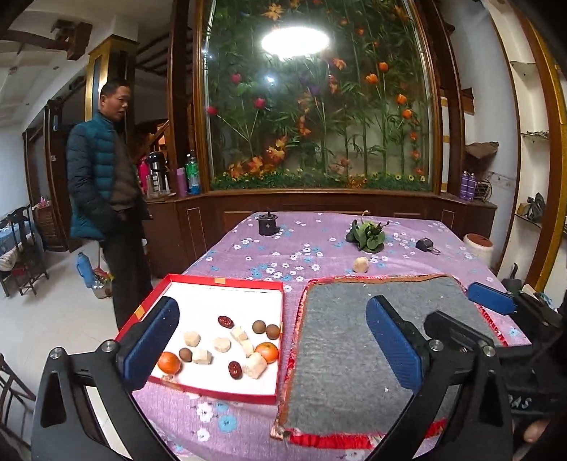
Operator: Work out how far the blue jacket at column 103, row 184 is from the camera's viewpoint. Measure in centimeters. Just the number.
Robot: 69.2
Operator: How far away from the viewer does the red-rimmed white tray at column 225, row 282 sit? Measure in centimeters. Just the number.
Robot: 45.3
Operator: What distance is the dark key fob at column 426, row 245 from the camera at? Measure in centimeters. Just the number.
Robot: 58.1
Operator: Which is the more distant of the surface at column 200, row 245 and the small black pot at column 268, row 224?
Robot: surface at column 200, row 245
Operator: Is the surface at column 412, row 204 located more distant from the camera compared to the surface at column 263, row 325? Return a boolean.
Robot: true
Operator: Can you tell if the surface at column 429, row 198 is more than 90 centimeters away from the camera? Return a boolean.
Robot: true
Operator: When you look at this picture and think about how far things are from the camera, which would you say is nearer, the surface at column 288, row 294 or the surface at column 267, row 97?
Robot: surface at column 288, row 294
